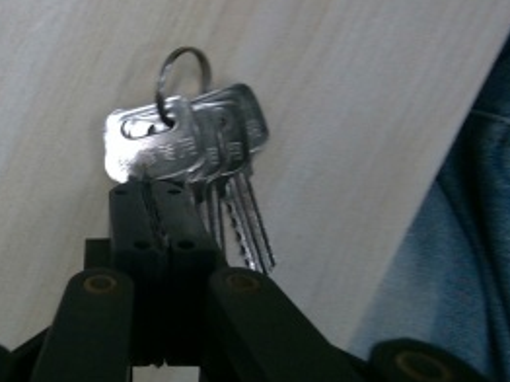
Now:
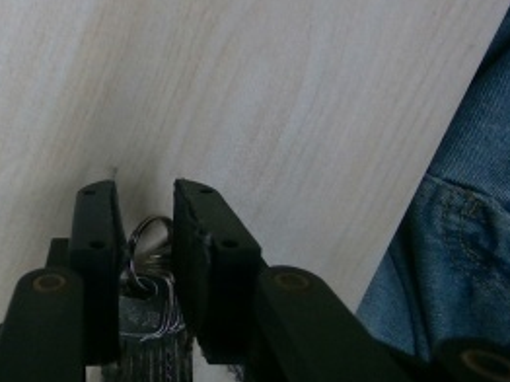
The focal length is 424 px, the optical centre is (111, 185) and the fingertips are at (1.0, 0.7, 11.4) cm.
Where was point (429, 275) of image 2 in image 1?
[500, 225]
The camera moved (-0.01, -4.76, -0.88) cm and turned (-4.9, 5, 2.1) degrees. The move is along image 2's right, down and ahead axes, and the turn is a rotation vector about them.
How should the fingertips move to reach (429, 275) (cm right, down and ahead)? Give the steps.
Same point in image 1: (500, 225)
Lens distortion: small
Without the rotation = (500, 225) rotated by (4.9, -5, -2.1) degrees = (436, 175)
Parallax in y = 175 - 275 = -100 px
Pixels from centre = 175 - 185 = -10 px
Depth = (focal length · move down - pixels from centre · move ahead) / parallax = (424 · (-4.76) - (-10) · (-0.88)) / (-100) = (-2018.24 - 8.8) / (-100) = -2027.04 / (-100) = 20.3 cm
Right of the camera ≈ 15.4 cm
Down from the camera ≈ 4.4 cm
From the fingertips = (right, down, depth) - fingertips = (15.4, 4.4, 20.3) - (1.0, 0.7, 11.4) = (14.4, 3.7, 8.9) cm
If I closed now, would that point be between the fingertips? no
